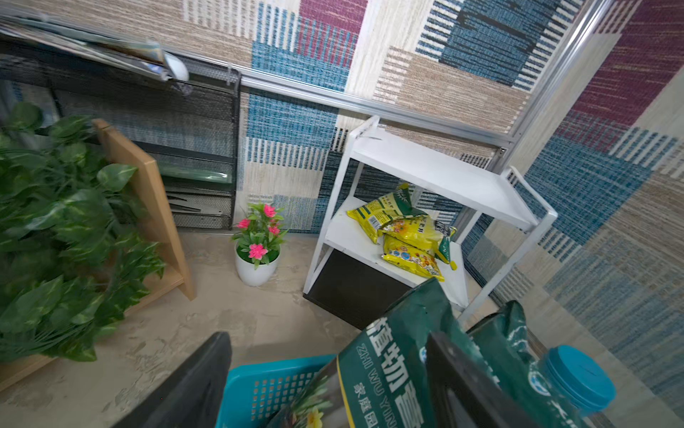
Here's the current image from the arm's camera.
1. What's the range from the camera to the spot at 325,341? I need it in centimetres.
Close to 48.8 cm.
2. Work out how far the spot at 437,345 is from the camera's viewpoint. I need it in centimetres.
About 9.1 cm.
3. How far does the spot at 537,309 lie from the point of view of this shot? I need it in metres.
Roughly 0.664 m.
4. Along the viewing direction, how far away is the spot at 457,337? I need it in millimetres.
Looks like 250 mm.
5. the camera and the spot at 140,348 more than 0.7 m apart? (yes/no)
no
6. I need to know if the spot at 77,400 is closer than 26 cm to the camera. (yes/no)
no
